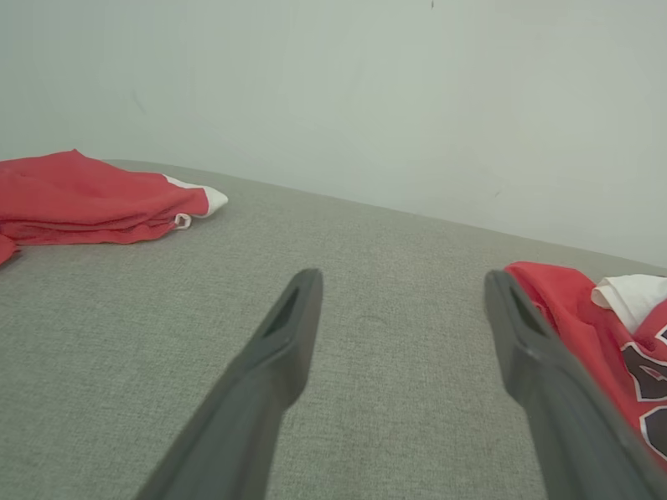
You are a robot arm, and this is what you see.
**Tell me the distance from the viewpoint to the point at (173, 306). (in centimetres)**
Approximately 28.9 centimeters

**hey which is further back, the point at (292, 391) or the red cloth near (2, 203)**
The red cloth near (2, 203)

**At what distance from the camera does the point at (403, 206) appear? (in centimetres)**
Approximately 69.9 centimeters

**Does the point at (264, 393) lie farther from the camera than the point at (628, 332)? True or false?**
False

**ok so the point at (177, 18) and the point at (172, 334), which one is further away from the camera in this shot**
The point at (177, 18)

